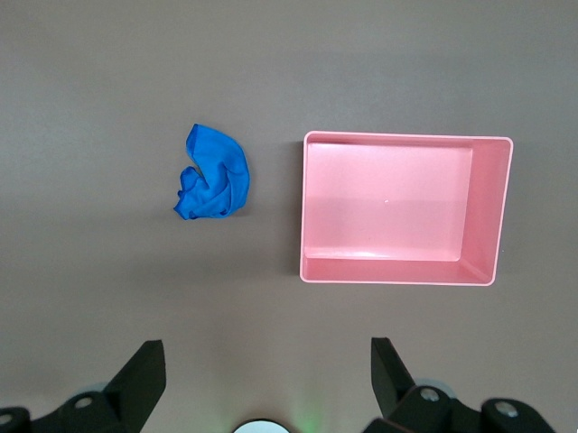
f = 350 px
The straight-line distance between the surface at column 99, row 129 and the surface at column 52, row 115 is 0.086 meters.
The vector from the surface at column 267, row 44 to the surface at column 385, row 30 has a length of 0.203 meters.
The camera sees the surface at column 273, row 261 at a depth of 0.671 meters.
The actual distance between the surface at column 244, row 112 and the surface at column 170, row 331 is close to 0.452 meters.
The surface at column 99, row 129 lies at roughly 0.626 meters from the camera.
